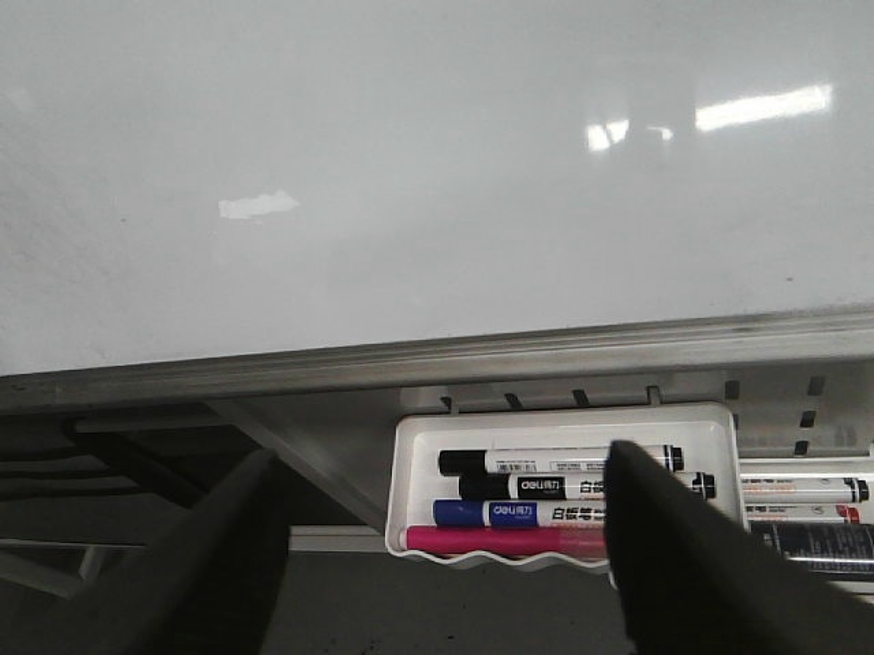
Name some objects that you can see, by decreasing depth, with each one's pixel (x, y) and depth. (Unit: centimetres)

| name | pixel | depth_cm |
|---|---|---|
| black whiteboard marker | [754, 490] | 42.8 |
| blue whiteboard marker | [447, 512] | 40.5 |
| black whiteboard marker | [493, 486] | 40.1 |
| black whiteboard marker | [567, 460] | 39.0 |
| pink marker | [578, 543] | 37.8 |
| white plastic tray | [705, 433] | 37.4 |

